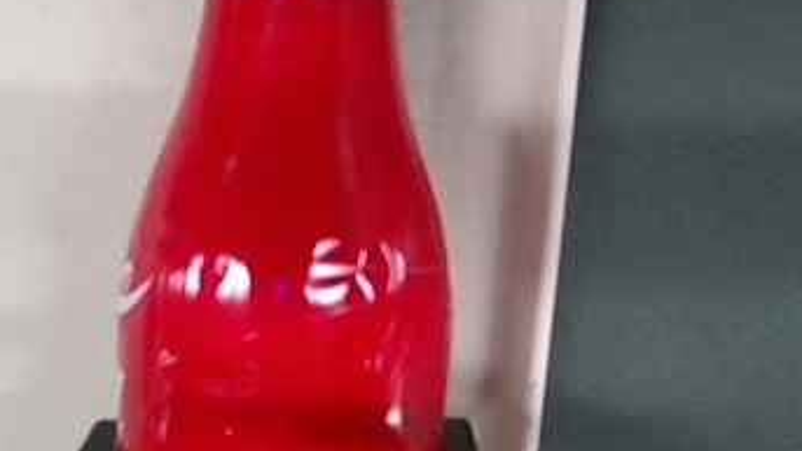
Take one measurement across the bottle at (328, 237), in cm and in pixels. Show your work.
Real size ≈ 4.1 cm
Edges: (135, 234), (441, 239)
Size in pixels = sqrt((441 - 135)^2 + (239 - 234)^2) = 306 px
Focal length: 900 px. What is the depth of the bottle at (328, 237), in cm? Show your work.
Distance from the camera = focal length * real size / size in pixels = 900 * 4.1 / 306 = 12.1 cm
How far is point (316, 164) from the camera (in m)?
0.11
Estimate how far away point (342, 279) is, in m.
0.11
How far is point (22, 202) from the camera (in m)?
0.17
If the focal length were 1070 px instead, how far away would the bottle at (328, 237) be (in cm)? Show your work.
Distance from the camera = focal length * real size / size in pixels = 1070 * 4.1 / 306 = 14.3 cm
